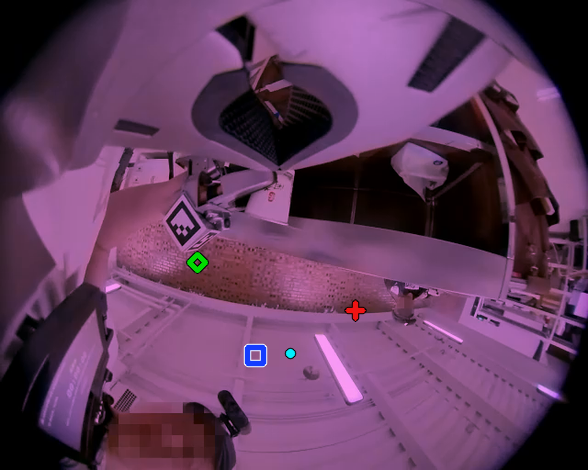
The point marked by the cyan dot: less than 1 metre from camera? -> no
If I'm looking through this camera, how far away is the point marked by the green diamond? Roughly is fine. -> 2.1 metres
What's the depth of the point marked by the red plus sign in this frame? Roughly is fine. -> 2.5 metres
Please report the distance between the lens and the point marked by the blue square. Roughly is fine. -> 1.6 metres
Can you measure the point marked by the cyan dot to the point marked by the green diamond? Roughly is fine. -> 2.1 metres
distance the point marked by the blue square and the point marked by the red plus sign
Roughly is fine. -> 2.0 metres
